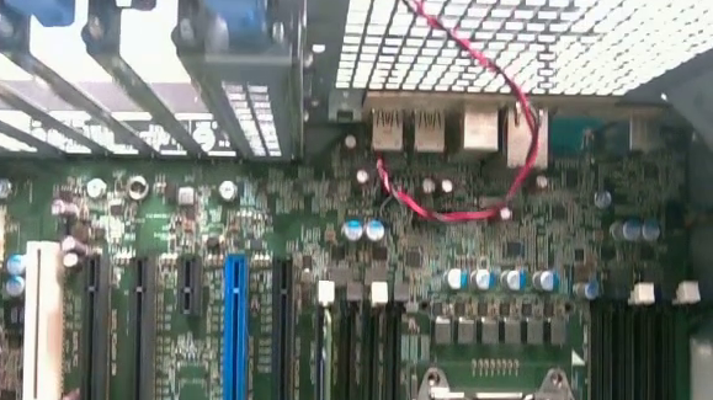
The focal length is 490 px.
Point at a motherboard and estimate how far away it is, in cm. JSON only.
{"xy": [249, 303], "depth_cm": 21.6}
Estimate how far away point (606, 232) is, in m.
0.221
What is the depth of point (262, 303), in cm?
21.6
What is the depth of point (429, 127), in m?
0.204
